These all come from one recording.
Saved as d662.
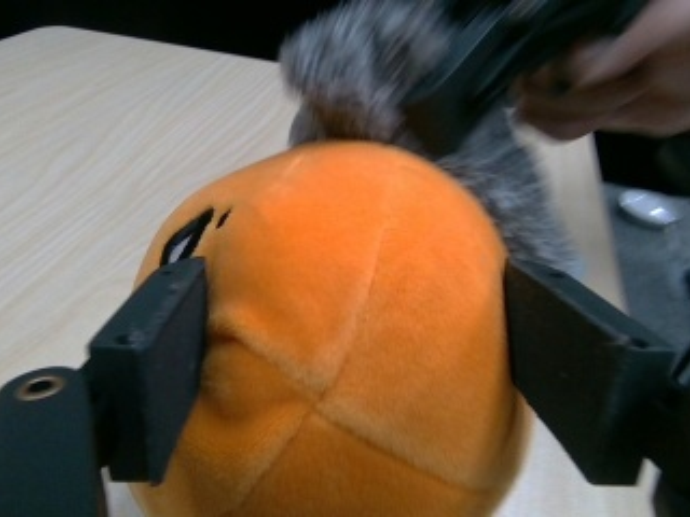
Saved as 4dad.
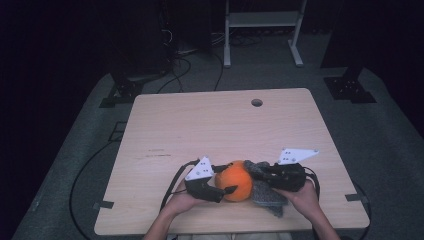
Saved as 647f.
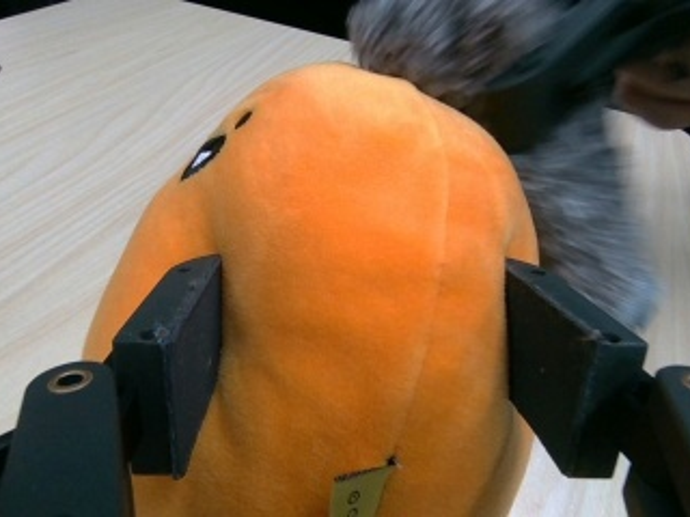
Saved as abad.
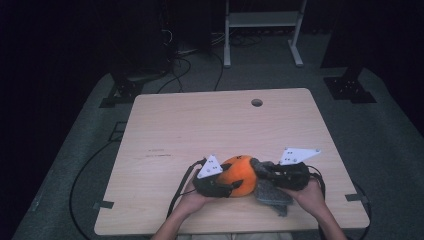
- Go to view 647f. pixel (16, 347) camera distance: 17.8 centimetres
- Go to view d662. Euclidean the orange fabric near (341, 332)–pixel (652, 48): 16.2 centimetres
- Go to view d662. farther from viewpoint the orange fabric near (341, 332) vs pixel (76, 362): Pixel (76, 362)
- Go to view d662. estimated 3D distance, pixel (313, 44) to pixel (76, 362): 16.6 centimetres
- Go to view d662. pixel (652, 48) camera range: 16.9 centimetres
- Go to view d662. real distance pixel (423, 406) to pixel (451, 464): 1.1 centimetres
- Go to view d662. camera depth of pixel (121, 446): 6.7 centimetres
